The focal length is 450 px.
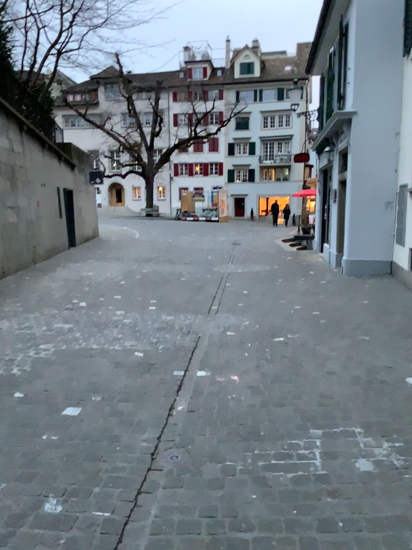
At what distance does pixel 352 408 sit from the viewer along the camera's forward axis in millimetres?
2857

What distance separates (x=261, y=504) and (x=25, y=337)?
3.30 m

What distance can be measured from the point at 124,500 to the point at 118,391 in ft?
4.15

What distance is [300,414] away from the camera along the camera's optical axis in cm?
282

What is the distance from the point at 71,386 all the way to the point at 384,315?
3328 millimetres

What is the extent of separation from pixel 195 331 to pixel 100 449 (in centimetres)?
237

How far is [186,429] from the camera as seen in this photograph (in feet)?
8.98

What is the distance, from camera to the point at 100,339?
4488mm

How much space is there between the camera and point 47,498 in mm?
2082

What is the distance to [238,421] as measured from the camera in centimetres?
281

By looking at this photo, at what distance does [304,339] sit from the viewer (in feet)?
14.2

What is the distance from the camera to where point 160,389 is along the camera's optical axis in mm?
3363

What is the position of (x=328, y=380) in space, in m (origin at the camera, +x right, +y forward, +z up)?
(0.92, 3.34, -0.83)

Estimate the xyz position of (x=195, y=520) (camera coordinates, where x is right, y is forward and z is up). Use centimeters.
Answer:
(-4, 193, -108)

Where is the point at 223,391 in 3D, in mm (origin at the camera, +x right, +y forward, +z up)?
(132, 3291, -894)

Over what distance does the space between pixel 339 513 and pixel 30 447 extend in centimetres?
167

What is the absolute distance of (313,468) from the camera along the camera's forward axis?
225cm
